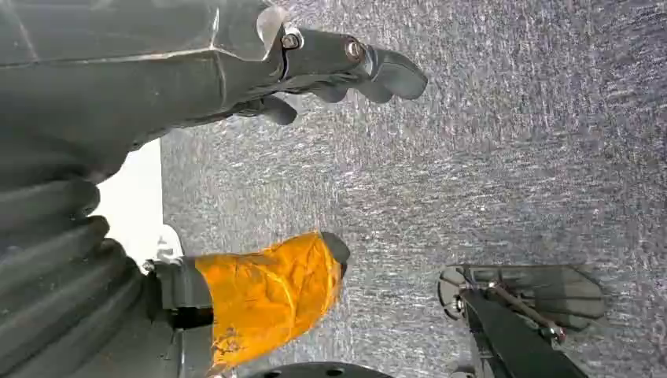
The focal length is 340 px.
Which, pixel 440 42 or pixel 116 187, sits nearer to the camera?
pixel 440 42

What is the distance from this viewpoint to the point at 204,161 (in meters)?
1.10

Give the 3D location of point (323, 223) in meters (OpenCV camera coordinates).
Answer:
(-0.037, 0.077, 0.803)

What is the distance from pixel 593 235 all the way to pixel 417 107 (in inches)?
14.18

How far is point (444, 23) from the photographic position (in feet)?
2.06

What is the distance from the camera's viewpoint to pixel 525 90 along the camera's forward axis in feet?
1.80

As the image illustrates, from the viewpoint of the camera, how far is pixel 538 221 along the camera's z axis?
1.758 feet

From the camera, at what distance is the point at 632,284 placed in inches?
18.43

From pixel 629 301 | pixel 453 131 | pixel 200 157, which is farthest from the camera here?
pixel 200 157

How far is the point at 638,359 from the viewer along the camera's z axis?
1.527 ft

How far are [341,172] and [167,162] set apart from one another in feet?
2.60

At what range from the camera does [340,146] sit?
2.536 ft

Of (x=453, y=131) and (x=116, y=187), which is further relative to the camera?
(x=116, y=187)

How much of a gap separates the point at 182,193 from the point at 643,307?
1.22 metres

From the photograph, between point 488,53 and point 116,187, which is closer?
point 488,53

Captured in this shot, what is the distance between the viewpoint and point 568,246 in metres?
0.51

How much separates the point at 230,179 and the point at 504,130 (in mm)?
758

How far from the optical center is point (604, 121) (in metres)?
0.49

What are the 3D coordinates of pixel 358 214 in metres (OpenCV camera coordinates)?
(0.041, 0.052, 0.744)

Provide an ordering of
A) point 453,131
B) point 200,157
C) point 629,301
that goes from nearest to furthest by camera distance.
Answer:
point 629,301
point 453,131
point 200,157

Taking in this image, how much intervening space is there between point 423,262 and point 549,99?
353mm

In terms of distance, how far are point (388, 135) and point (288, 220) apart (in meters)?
0.35

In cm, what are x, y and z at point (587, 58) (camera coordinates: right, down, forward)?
(37.1, -19.8, 49.9)
